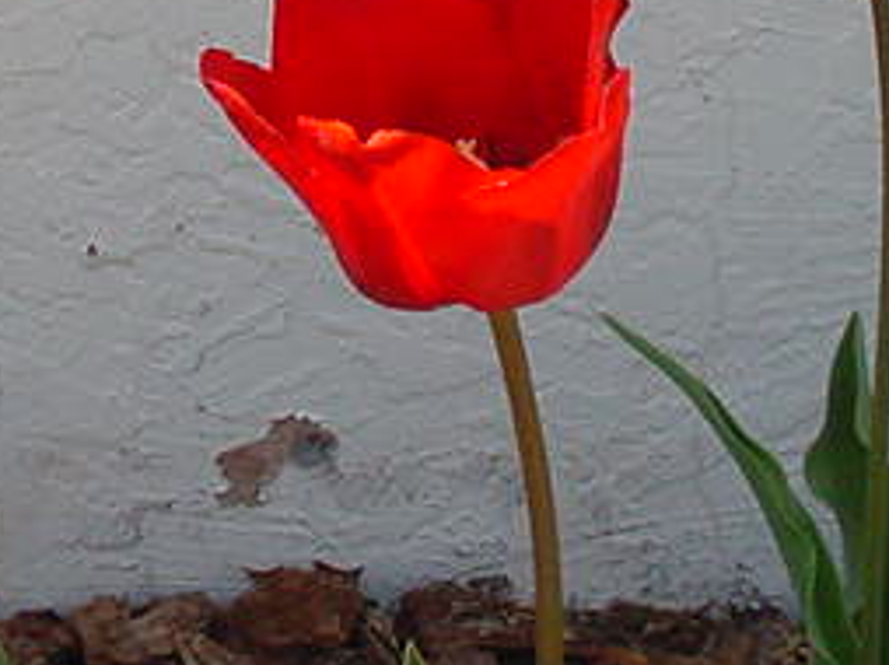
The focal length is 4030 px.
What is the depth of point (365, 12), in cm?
89.0
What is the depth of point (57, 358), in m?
1.316
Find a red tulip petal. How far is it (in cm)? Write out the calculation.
Location: (467, 211)
Edge pixels: (323, 222), (614, 201)
Apparent span = √((614 − 323)² + (222 − 201)²) = 292 px
Real span ≈ 6.0 cm
Depth = focal length × real span ÷ apparent span = 4030 × 6.0 ÷ 292 = 82.8 cm
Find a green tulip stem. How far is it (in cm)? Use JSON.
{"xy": [880, 341], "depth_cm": 99.5}
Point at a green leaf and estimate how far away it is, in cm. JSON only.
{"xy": [792, 544], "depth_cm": 106.1}
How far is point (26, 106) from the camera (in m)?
1.282
